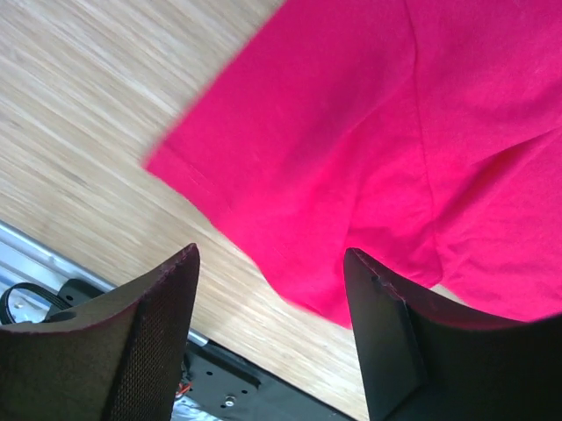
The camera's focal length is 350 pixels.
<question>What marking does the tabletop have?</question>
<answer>The tabletop has a streaky, wood-like grain.</answer>
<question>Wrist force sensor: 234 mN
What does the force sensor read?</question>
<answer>234 mN</answer>
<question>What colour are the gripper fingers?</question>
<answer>The gripper fingers are black.</answer>
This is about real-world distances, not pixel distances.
<question>Let me check the distance from point column 191, row 231 to point column 392, row 217.</question>
<answer>13.8 centimetres</answer>
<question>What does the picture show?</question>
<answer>A bright pink piece of fabric lies on a light wooden surface, with two dark gripper fingers in front and some metal and black equipment at the lower left.</answer>
<question>Guess how far the red cloth located at column 351, row 132 is from the lens.</question>
<answer>19.3 centimetres</answer>
